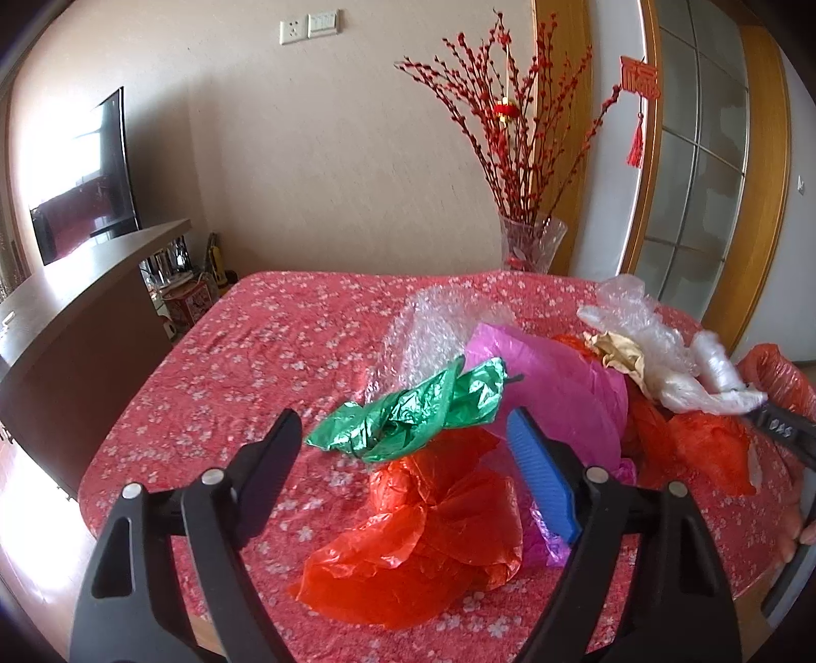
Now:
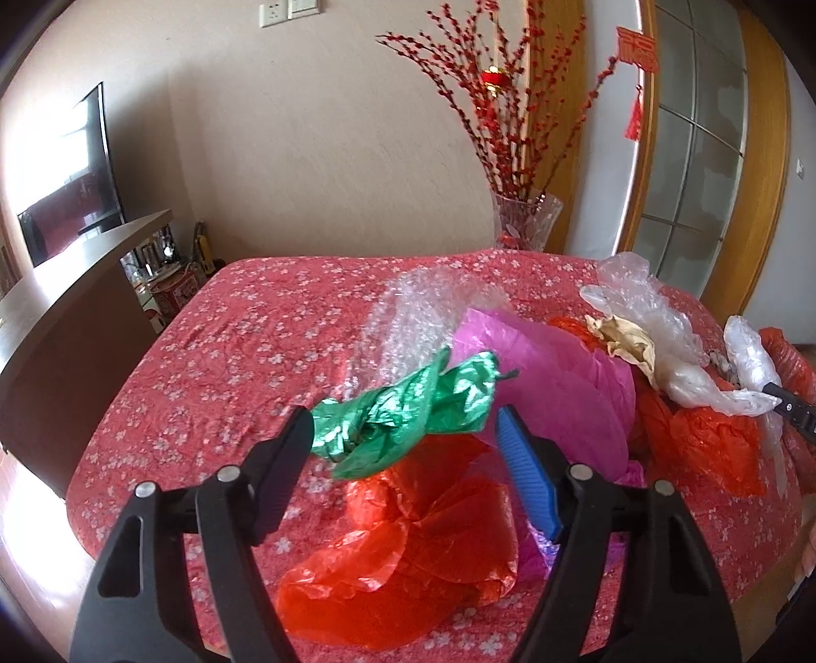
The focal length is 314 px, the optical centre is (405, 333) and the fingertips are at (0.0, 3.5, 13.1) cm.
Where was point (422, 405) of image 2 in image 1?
[441, 403]
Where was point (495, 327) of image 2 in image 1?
[504, 339]
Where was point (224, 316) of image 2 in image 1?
[246, 324]
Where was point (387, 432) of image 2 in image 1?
[407, 428]
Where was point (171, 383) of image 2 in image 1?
[194, 384]
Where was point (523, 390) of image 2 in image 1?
[527, 393]
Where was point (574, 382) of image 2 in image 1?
[572, 387]
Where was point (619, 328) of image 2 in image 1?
[614, 342]
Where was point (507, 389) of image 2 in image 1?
[513, 391]
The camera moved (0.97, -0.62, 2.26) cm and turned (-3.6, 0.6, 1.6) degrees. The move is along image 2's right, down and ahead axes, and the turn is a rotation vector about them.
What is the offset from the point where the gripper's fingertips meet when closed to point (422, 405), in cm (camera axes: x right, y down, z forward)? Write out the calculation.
Same point in image 1: (441, 403)
Lens distortion: small
With the camera's turn undone = (441, 403) rotated by (3.6, -0.6, -1.6) degrees = (439, 382)
Shift in y = 382 − 405 = -23 px
Pixels from centre = 382 − 333 = 49 px
Depth = (focal length × move down − pixels from centre × move ahead) / shift = (314 × (-0.62) − 49 × 2.26) / (-23) = (-194.68 − 110.74) / (-23) = -305.42 / (-23) = 13.3 cm
Right of the camera = (x − centre x) × depth / focal length = (422 − 405) × 13.3 / 314 = 0.7 cm
Down from the camera = (y − centre y) × depth / focal length = (405 − 333) × 13.3 / 314 = 3.0 cm
From the fingertips = (right, down, depth) − fingertips = (0.7, 3.0, 13.3) − (0.0, 3.5, 13.1) = (0.7, -0.5, 0.2) cm
Would closing now pinch that exact spot? yes
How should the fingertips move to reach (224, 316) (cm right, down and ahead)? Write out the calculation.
Same point in image 1: (246, 324)
Lens distortion: too large to triangulate
Estimated depth ≈ 28.4 cm
Right of the camera ≈ -18.6 cm
Down from the camera ≈ -1.7 cm
From the fingertips = (right, down, depth) − fingertips = (-18.6, -1.7, 28.4) − (0.0, 3.5, 13.1) = (-18.6, -5.2, 15.3) cm
Would closing now pinch that exact spot? no
